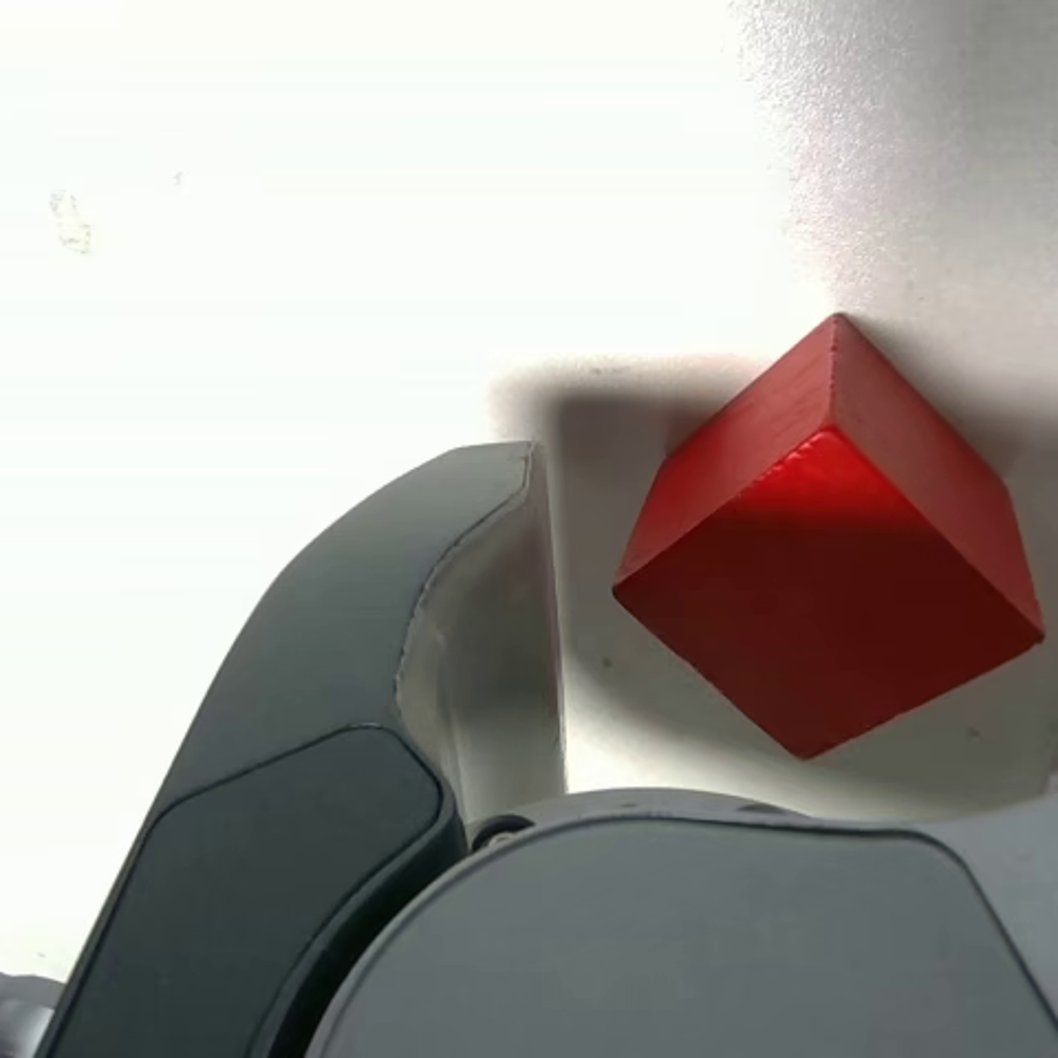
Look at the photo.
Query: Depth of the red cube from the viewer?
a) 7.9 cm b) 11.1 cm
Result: b
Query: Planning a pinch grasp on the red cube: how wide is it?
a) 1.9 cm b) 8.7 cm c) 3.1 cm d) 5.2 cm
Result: d
